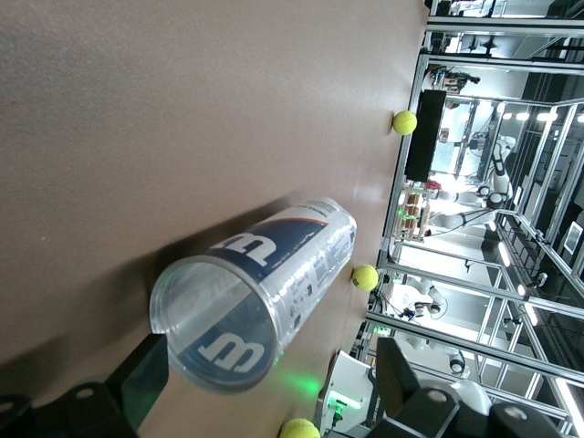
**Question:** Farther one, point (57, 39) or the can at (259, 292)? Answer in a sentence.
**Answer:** Of point (57, 39) and the can at (259, 292), the one farther from the camera is the can at (259, 292).

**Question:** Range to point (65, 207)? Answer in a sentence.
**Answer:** Along the camera's viewing axis, point (65, 207) is 13 cm out.

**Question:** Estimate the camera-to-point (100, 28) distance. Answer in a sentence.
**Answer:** In camera coordinates, point (100, 28) has a depth of 13 cm.

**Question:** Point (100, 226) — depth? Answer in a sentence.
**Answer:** Point (100, 226) has a depth from the camera of 15 cm.

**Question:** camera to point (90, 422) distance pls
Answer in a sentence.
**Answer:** The distance between the lens and point (90, 422) is 9 cm.

